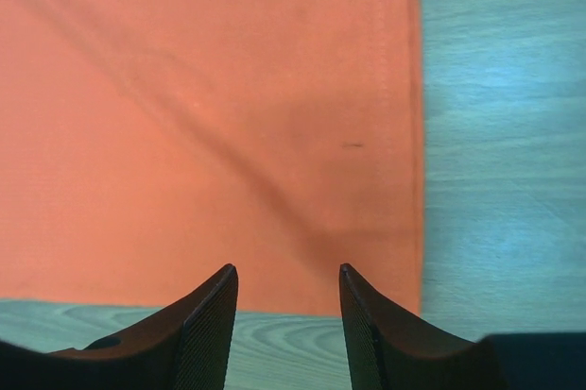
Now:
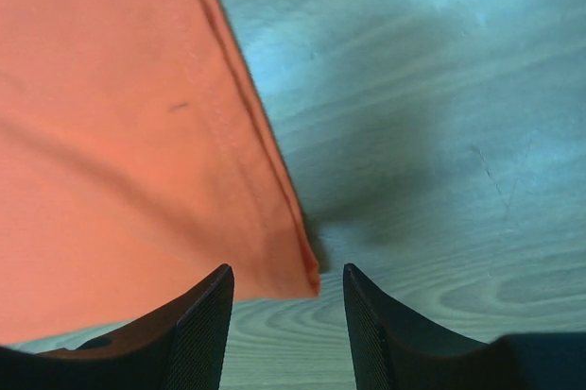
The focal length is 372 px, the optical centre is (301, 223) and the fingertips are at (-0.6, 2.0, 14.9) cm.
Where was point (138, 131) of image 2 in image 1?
[305, 154]
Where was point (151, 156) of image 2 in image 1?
[308, 176]
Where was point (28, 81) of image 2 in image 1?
[220, 85]
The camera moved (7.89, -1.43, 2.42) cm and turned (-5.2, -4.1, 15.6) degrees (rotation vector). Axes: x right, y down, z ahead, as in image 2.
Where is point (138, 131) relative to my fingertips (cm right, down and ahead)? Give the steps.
Same point in image 1: (305, 154)
Lens distortion: small
With the camera's turn undone = (305, 154) rotated by (5.2, 4.1, -15.6) degrees = (308, 117)
Parallax in x = 308 - 138 = 170 px
Pixels from centre = 308 - 301 = 7 px
Depth = (focal length * move right - pixels from centre * move ahead) / parallax = (372 * 7.89 - 7 * 2.42) / 170 = (2935.08 - 16.94) / 170 = 2918.14 / 170 = 17.2 cm
Right of the camera = (x - centre x) * depth / focal length = (138 - 301) * 17.2 / 372 = -7.5 cm
Down from the camera = (y - centre y) * depth / focal length = (131 - 223) * 17.2 / 372 = -4.3 cm
From the fingertips = (right, down, depth) - fingertips = (-7.5, -4.3, 17.2) - (-0.6, 2.0, 14.9) = (-6.9, -6.3, 2.3) cm
Between the fingers? no
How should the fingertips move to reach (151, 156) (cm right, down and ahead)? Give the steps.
Same point in image 1: (308, 176)
Lens distortion: small
With the camera's turn undone = (308, 176) rotated by (5.2, 4.1, -15.6) degrees = (317, 138)
Parallax in x = 317 - 151 = 166 px
Pixels from centre = 317 - 301 = 16 px
Depth = (focal length * move right - pixels from centre * move ahead) / parallax = (372 * 7.89 - 16 * 2.42) / 166 = (2935.08 - 38.72) / 166 = 2896.36 / 166 = 17.4 cm
Right of the camera = (x - centre x) * depth / focal length = (151 - 301) * 17.4 / 372 = -7.0 cm
Down from the camera = (y - centre y) * depth / focal length = (156 - 223) * 17.4 / 372 = -3.1 cm
From the fingertips = (right, down, depth) - fingertips = (-7.0, -3.1, 17.4) - (-0.6, 2.0, 14.9) = (-6.4, -5.1, 2.5) cm
Between the fingers? no
